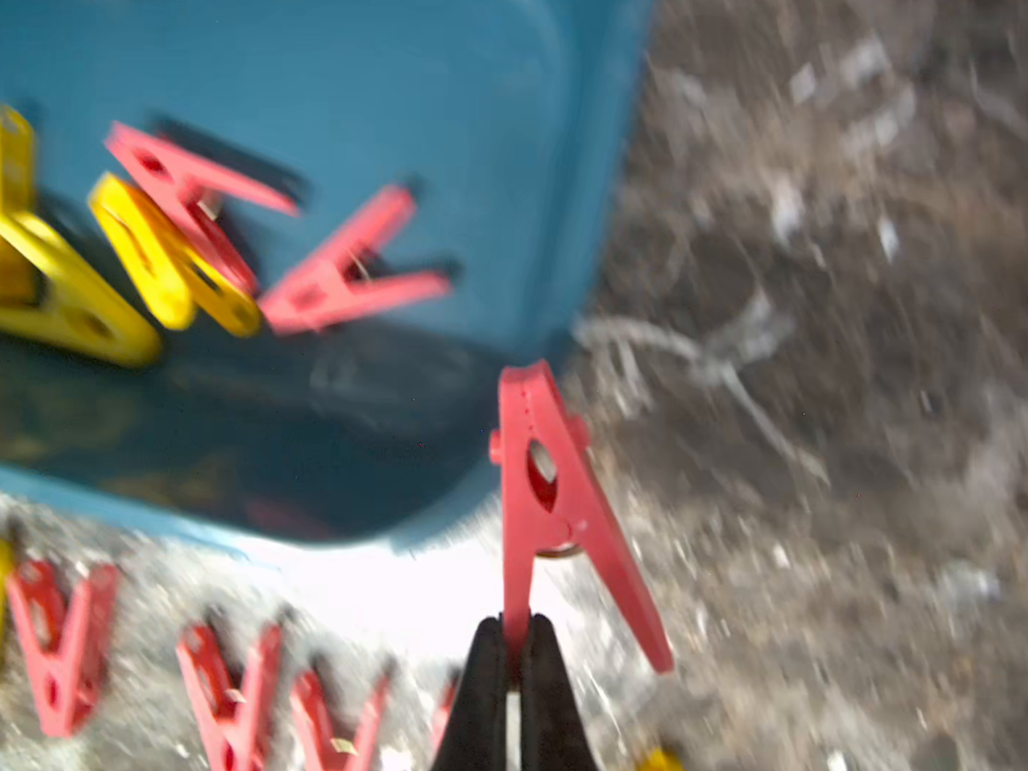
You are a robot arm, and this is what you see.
> Judging by the image, which way, down or up, should the red peg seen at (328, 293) go to reach the red clothespin seen at (67, 664)? Answer in JSON.
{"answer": "down"}
> Considering the gripper fingers open to 0.9 centimetres, is the yellow clothespin seen at (177, 281) too wide to fit between them? Answer in JSON.
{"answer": true}
> The red peg is where the red clothespin seen at (67, 664) has to end up. Which way does it move, left or right? Answer in JSON.
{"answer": "right"}
> To reach the yellow clothespin seen at (177, 281), which vertical direction in the picture must the red clothespin seen at (67, 664) travel? Answer in JSON.
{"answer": "up"}
> which way must the yellow clothespin seen at (177, 281) travel sideways to end up centred in the photo? Answer in JSON.
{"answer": "right"}
